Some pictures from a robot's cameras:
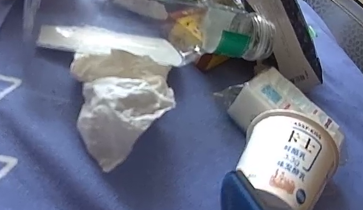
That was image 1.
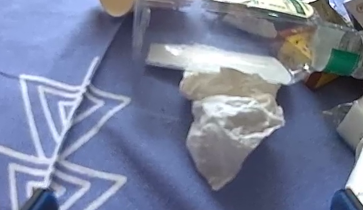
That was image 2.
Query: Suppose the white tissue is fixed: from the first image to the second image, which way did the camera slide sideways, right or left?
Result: Left.
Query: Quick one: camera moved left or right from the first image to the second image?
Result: Left.
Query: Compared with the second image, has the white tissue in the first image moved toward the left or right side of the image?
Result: Left.
